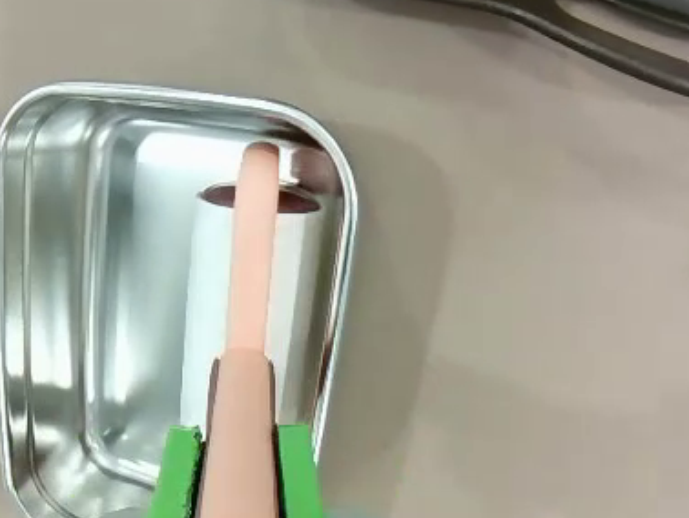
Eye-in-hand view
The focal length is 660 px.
How far from pixel x=443, y=39 is the pan at x=59, y=331? A rough figure will do.
8 inches

Camera distance of the pan at x=59, y=331? A rough figure will do.
10 inches

What's the distance to pixel x=678, y=24 from the camera position? A rough figure will do.
8 inches

Could you estimate how far pixel x=443, y=39 is from the camera? A rough figure will do.
9 inches

Measure pixel x=135, y=26 to pixel x=678, y=24, straight line. A rough figure will do.
8 inches

